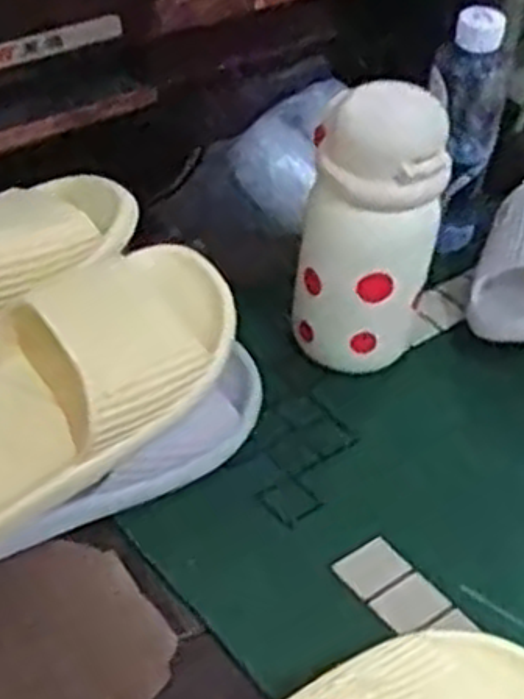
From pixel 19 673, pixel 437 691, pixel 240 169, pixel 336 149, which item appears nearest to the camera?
pixel 437 691

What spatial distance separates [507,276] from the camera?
2.422 ft

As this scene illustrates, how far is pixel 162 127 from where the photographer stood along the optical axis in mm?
770

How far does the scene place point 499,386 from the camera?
71.6 cm

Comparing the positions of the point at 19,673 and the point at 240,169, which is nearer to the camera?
the point at 19,673

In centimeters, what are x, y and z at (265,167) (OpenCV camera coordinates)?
(0.2, -14.1, 82.0)

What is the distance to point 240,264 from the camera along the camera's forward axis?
2.746 ft

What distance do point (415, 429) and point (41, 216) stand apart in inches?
10.84

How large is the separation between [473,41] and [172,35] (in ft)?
0.696

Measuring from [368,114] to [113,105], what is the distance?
188 millimetres

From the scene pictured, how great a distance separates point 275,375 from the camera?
703mm

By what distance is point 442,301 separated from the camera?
2.622 ft

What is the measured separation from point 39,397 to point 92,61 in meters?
0.233

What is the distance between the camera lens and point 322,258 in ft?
2.222

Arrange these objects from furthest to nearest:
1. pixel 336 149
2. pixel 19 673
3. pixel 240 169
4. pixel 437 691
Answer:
pixel 240 169 → pixel 336 149 → pixel 19 673 → pixel 437 691

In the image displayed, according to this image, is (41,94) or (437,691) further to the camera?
(41,94)

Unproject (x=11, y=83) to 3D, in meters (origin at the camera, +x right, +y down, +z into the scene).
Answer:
(-0.156, -0.165, 0.642)

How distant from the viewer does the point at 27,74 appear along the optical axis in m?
0.643

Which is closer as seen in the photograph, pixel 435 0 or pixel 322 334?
pixel 322 334

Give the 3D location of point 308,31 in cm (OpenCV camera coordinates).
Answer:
(3.2, -23.0, 77.5)

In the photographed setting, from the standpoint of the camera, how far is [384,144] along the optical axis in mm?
621

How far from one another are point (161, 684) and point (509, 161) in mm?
590
